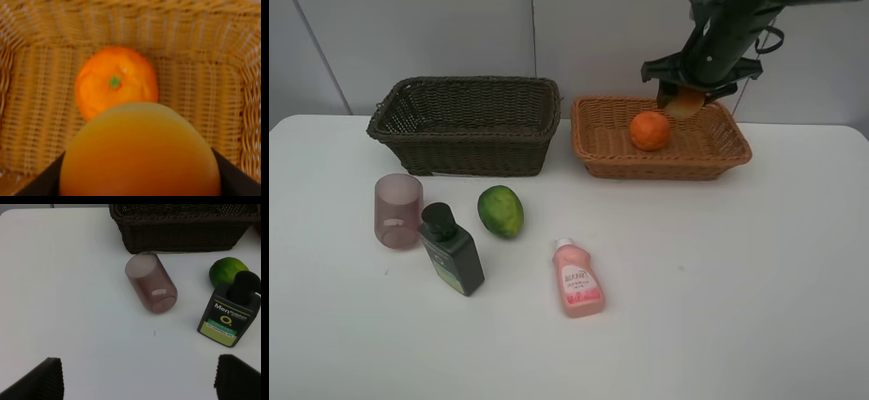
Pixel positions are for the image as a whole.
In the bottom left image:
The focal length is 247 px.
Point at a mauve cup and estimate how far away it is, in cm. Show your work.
Pixel: (151, 284)
Opposite edges: (135, 255), (168, 310)
Size in pixels = sqrt((168 - 135)^2 + (310 - 255)^2) = 64 px
Actual size: about 11.3 cm
Depth = focal length * actual size / size in pixels = 247 * 11.3 / 64 = 43.6 cm
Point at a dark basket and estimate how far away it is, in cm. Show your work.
Pixel: (183, 235)
Opposite edges: (118, 229), (247, 229)
Size in pixels = 247 - 118 = 129 px
Actual size: about 24.6 cm
Depth = focal length * actual size / size in pixels = 247 * 24.6 / 129 = 47.1 cm
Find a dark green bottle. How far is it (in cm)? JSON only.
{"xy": [229, 321], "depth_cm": 35.2}
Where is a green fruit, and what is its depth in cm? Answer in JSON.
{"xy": [226, 269], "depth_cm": 44.1}
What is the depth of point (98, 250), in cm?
53.8
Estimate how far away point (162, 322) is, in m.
0.433
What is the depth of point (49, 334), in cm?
41.6
